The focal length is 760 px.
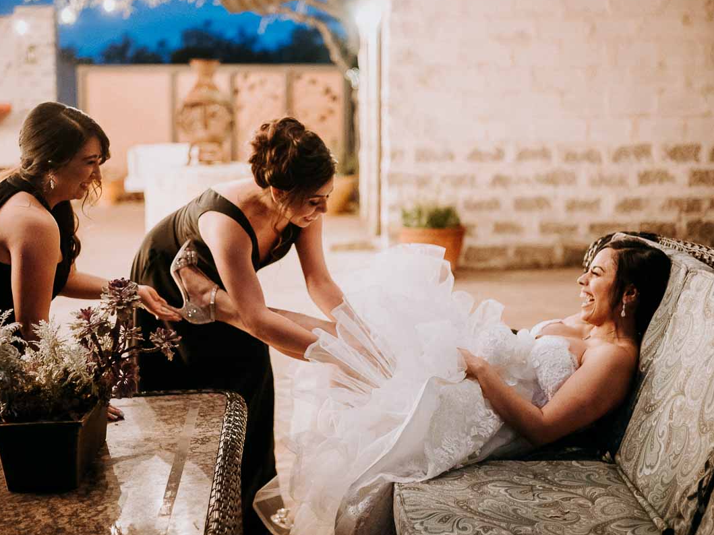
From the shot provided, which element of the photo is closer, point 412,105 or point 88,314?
point 88,314

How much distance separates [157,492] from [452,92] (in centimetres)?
540

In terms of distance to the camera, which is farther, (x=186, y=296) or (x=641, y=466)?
(x=186, y=296)

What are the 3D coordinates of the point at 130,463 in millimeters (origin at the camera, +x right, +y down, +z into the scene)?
(-500, 433, 1689)

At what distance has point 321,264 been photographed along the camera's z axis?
2.61m

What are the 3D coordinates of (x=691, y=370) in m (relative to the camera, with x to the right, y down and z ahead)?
(0.76, 0.23, 1.73)

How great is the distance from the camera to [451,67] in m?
6.40

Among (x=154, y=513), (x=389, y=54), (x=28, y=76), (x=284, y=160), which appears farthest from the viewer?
(x=28, y=76)

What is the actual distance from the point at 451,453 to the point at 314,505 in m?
0.38

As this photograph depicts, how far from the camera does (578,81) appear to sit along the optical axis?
6.44 metres

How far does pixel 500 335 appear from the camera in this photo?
2.12m

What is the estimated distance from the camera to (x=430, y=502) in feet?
5.65

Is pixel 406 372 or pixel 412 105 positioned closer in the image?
pixel 406 372

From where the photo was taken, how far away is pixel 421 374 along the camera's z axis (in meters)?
1.95

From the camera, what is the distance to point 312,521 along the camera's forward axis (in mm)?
2037

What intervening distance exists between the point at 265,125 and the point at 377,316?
25.9 inches

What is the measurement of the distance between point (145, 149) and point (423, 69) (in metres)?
6.91

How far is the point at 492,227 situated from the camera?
6.67m

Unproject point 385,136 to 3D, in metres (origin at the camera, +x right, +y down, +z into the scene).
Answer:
(0.25, -1.15, 6.61)

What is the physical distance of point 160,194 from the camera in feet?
23.3

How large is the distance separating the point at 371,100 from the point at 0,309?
7.17 meters

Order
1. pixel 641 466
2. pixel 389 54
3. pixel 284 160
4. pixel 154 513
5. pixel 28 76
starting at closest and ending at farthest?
1. pixel 154 513
2. pixel 641 466
3. pixel 284 160
4. pixel 389 54
5. pixel 28 76

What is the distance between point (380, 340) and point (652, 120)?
17.5 feet
